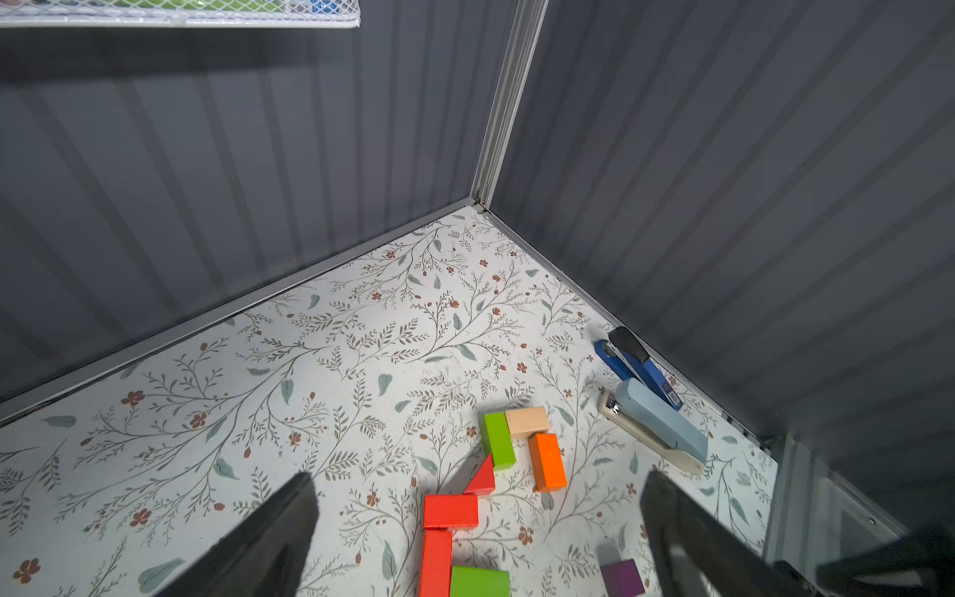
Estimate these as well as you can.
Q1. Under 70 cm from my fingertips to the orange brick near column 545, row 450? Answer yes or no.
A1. Yes.

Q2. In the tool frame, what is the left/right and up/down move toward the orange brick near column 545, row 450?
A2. You'd move 8.7 cm right and 26.7 cm down.

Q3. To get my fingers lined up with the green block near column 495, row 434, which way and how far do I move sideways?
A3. It comes to 2.3 cm right.

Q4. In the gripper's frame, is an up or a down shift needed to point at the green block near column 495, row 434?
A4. It's down.

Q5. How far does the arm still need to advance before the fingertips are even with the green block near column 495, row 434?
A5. Approx. 24.4 cm.

